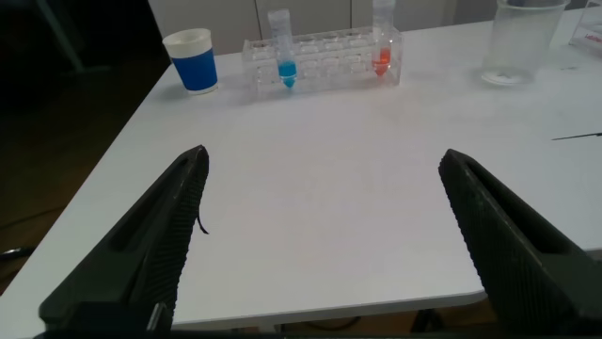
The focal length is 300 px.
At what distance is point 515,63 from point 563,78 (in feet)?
0.269

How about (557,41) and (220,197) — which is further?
(557,41)

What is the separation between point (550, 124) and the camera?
360mm

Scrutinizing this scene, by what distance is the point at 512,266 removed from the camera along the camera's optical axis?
0.078 m

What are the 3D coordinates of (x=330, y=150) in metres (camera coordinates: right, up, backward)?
(0.043, 0.022, -0.370)

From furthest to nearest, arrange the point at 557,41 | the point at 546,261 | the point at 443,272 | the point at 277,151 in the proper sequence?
the point at 557,41 → the point at 277,151 → the point at 443,272 → the point at 546,261

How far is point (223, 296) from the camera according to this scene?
9.54 inches

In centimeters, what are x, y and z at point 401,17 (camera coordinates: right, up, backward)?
(40.7, 57.9, -116.0)

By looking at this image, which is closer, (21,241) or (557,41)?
(557,41)

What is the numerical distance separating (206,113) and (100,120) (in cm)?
210.1

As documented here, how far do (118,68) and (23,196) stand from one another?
1.694m

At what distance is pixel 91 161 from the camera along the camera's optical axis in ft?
5.791

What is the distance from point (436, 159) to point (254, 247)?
8.61 inches

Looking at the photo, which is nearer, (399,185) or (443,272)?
(443,272)

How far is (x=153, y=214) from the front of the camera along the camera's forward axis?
0.086 metres

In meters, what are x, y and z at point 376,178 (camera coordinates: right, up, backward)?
(0.087, -0.011, -0.324)

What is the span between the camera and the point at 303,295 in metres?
0.236

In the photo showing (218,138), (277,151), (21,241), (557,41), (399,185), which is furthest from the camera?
(21,241)

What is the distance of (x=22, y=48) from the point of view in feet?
8.089

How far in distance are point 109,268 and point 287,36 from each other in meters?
0.427

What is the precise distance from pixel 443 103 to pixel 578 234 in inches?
8.99

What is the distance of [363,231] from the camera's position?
0.275 m

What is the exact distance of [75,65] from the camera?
2.934 metres
